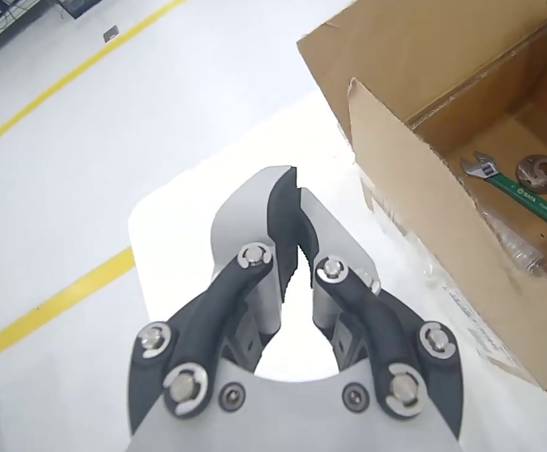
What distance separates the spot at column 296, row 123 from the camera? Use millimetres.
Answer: Approximately 499 mm.
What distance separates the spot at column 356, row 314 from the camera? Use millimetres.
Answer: Approximately 77 mm.
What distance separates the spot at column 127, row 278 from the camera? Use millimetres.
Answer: Approximately 1338 mm.
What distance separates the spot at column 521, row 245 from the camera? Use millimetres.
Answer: Approximately 313 mm.
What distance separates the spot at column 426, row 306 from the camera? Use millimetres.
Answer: Approximately 368 mm.
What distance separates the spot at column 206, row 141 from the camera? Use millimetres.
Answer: Approximately 1376 mm.
